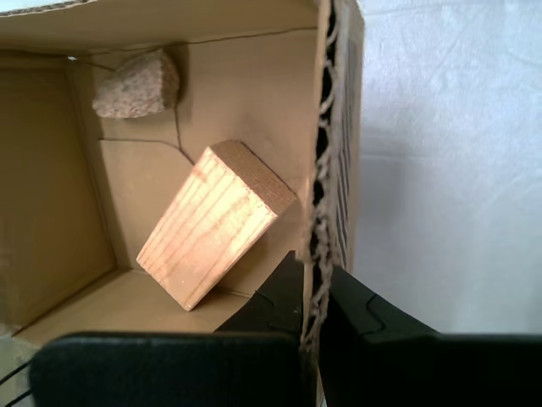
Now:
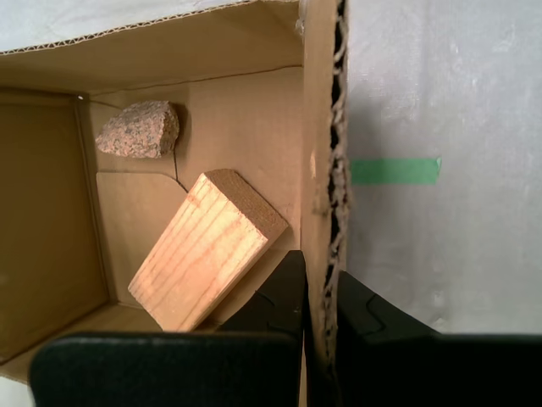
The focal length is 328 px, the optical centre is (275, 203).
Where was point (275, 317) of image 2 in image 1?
on the gripper
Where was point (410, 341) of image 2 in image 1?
on the gripper
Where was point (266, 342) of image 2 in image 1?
on the gripper
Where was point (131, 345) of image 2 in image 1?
on the gripper
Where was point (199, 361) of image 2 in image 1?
on the gripper
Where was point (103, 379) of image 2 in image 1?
on the gripper
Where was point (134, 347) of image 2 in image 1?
on the gripper
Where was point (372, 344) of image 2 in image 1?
on the gripper
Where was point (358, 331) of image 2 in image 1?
on the gripper
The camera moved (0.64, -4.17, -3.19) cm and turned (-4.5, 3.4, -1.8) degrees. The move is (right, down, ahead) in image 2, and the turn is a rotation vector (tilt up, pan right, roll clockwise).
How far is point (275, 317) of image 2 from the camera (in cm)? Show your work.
In image 1: it moves with the camera, so can't triangulate
Depth ≈ 6.2 cm
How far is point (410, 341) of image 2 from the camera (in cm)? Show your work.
In image 1: it moves with the camera, so can't triangulate
Depth ≈ 3.9 cm
